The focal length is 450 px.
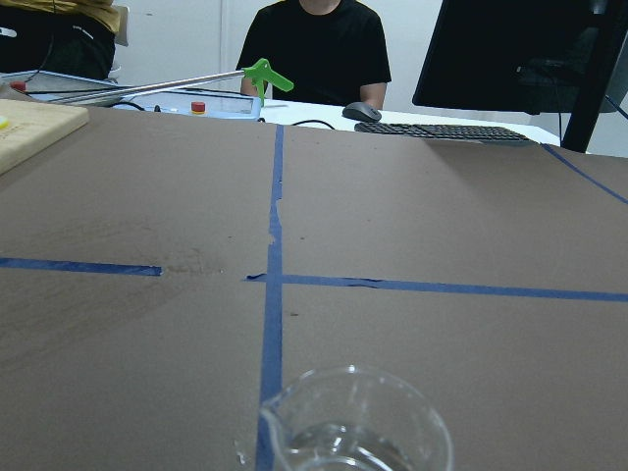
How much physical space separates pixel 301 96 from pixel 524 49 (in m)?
0.94

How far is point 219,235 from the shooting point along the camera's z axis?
1.114 feet

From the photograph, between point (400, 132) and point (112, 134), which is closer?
point (112, 134)

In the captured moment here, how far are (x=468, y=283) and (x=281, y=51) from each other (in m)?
1.40

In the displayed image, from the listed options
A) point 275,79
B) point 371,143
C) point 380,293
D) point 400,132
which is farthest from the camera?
point 275,79

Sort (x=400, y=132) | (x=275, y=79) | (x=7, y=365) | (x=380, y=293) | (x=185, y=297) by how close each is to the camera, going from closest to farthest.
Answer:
(x=7, y=365)
(x=185, y=297)
(x=380, y=293)
(x=400, y=132)
(x=275, y=79)

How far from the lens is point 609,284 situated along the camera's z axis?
1.120 ft

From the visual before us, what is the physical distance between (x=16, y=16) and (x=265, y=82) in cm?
85.0

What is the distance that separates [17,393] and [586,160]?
72.4cm

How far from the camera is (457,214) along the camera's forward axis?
429 millimetres

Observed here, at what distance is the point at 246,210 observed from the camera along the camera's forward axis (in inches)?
15.03

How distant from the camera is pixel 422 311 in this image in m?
0.28

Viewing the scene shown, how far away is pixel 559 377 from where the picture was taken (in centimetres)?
24.2

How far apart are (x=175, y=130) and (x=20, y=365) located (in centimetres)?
40.4

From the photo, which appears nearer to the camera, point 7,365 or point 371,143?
point 7,365

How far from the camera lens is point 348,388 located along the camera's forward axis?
21.7cm

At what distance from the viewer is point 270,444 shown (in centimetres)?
18.5

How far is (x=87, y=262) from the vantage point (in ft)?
0.94

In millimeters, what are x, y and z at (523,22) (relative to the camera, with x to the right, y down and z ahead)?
(319, -325, 694)

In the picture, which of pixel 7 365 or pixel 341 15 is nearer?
pixel 7 365

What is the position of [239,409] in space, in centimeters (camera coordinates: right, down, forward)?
(-3.3, 7.7, 20.0)

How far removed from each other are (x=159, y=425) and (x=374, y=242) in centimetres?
21.5

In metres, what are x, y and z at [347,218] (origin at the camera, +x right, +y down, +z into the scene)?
(0.028, -0.014, 0.391)
